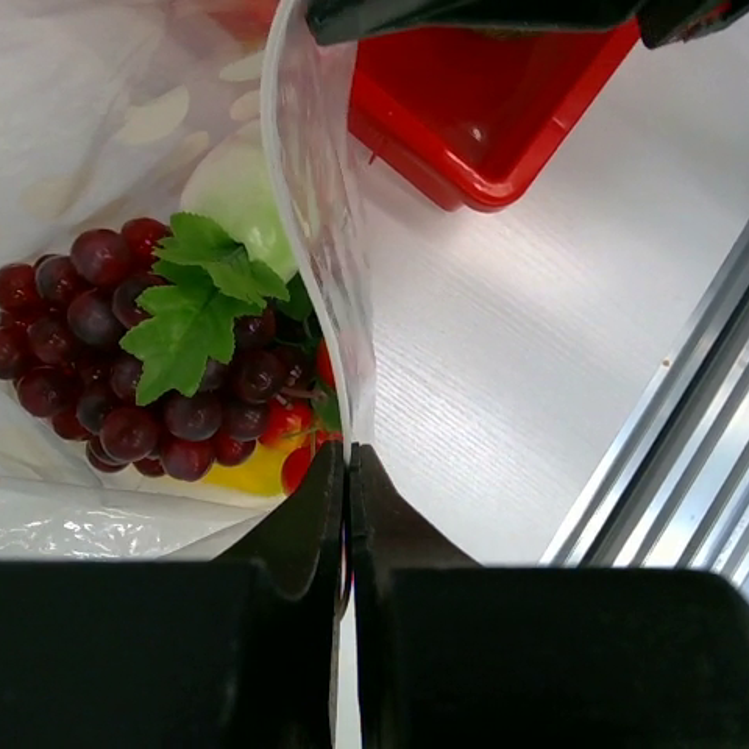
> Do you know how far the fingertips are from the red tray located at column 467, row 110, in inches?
~11.9 inches
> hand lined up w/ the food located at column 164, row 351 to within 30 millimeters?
no
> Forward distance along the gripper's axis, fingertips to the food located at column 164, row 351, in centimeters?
~4.6 centimeters
